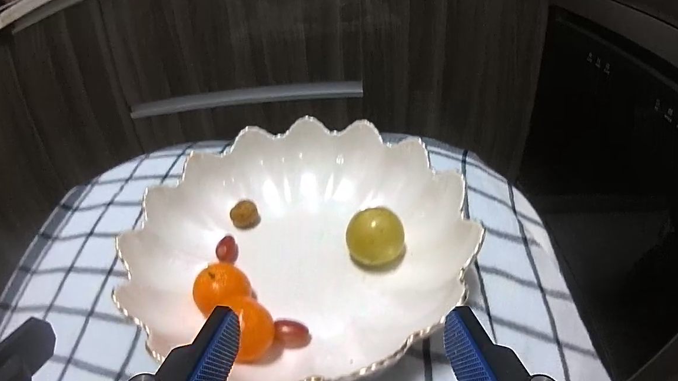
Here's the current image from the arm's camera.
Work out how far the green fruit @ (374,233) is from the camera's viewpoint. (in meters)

0.279 meters.

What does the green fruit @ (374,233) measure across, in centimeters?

4.6 centimeters.

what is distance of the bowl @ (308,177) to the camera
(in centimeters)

37.3 centimeters.

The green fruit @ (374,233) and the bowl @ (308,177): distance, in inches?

4.8 inches.

